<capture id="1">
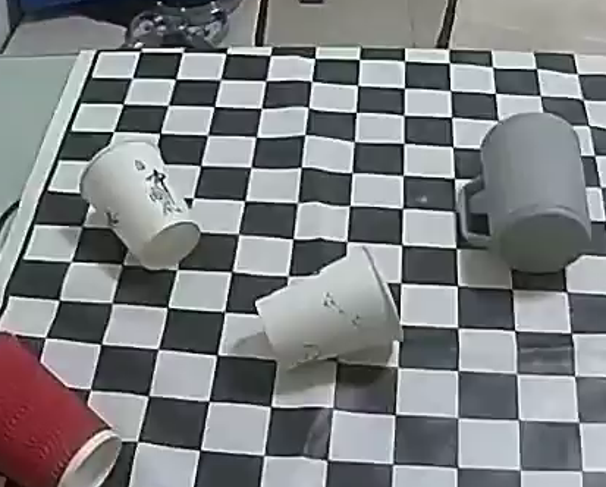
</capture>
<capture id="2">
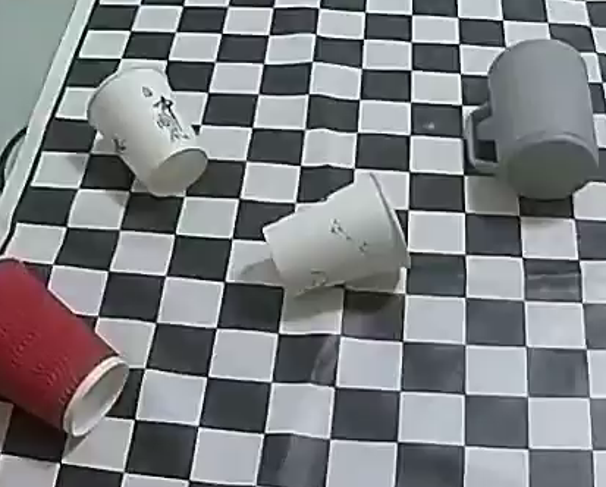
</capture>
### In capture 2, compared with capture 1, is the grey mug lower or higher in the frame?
higher

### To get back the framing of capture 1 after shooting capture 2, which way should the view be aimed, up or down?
up

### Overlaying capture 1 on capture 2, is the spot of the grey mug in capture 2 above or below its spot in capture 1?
above

